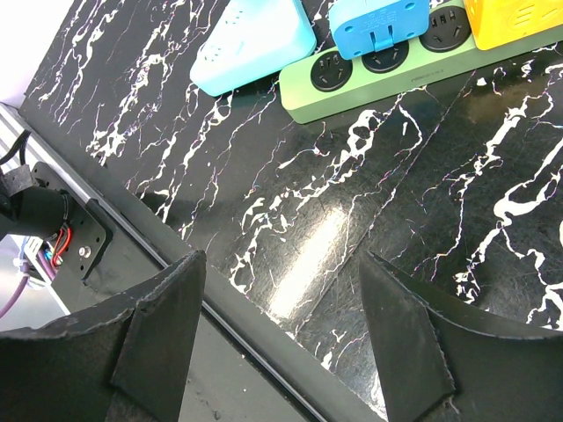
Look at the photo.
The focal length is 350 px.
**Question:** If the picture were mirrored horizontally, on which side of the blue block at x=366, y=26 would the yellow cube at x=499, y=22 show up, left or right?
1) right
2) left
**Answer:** 2

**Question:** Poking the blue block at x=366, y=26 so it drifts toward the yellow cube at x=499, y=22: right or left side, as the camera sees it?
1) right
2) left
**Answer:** 2

